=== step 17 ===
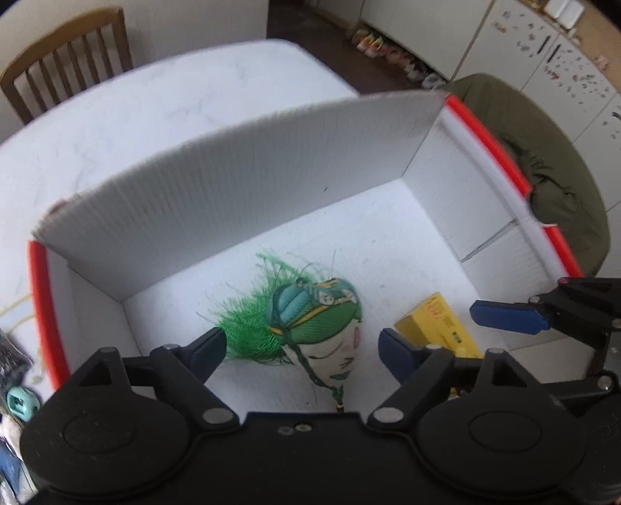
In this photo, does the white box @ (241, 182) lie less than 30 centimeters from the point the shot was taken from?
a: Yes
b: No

a: Yes

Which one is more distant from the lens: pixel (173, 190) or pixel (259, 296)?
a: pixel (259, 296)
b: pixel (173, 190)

a: pixel (259, 296)

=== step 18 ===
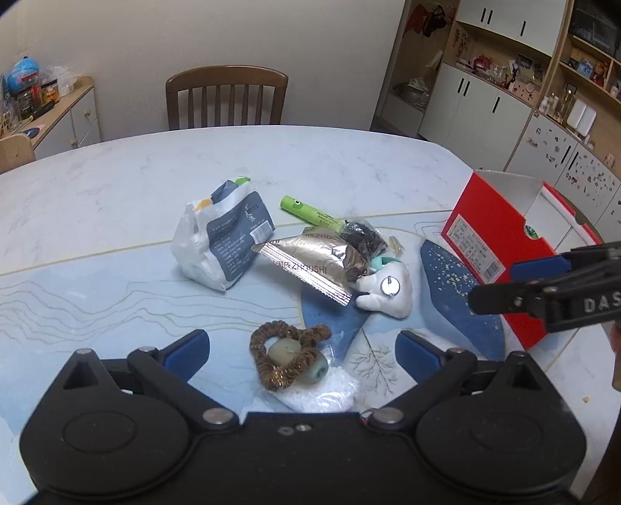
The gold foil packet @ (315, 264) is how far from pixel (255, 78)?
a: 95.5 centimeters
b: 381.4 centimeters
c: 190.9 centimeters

a: 95.5 centimeters

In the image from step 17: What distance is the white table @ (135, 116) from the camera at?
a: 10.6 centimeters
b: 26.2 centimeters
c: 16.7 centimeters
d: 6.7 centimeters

b: 26.2 centimeters

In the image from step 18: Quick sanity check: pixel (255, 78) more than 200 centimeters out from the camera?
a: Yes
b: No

b: No

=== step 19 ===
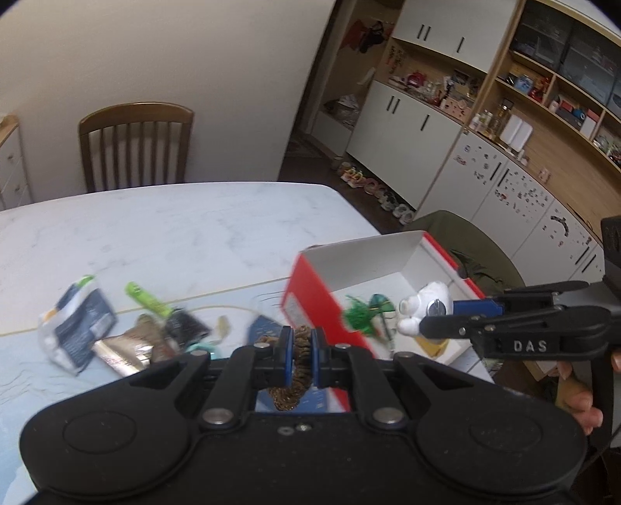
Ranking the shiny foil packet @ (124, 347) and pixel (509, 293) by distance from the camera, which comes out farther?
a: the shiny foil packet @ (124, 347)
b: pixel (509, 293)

a: the shiny foil packet @ (124, 347)

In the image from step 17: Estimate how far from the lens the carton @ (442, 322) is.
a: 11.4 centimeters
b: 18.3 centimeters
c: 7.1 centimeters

b: 18.3 centimeters

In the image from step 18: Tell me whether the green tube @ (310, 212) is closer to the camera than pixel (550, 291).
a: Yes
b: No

b: No

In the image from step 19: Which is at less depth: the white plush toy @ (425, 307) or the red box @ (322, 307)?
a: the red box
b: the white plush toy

b: the white plush toy

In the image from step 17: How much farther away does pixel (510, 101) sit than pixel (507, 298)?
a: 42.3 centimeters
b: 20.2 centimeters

b: 20.2 centimeters

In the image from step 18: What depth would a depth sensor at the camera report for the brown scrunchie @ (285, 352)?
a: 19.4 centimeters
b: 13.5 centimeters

a: 19.4 centimeters

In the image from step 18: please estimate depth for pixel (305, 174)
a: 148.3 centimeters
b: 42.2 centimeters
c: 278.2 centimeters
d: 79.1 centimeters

b: 42.2 centimeters

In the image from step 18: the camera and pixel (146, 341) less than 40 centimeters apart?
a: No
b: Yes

b: Yes

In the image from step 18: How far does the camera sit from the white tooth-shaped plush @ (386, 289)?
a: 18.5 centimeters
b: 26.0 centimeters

b: 26.0 centimeters

